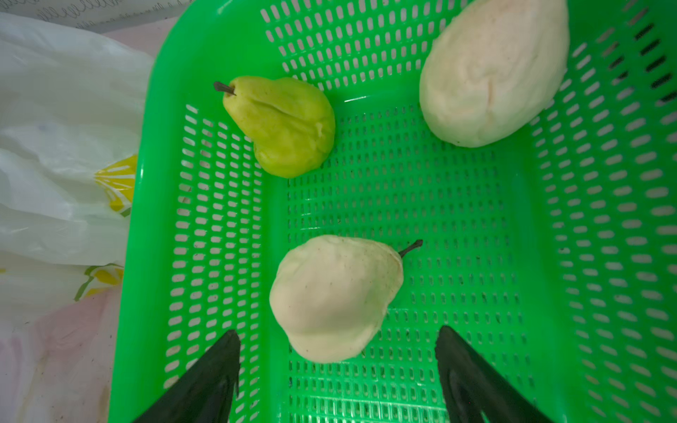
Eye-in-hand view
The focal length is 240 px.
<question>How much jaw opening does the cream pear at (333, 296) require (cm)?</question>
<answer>6.6</answer>
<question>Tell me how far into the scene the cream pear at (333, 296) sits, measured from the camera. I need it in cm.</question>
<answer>12.1</answer>
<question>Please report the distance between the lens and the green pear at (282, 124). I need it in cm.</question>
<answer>15.4</answer>
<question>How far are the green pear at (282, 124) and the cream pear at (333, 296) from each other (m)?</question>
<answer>0.104</answer>
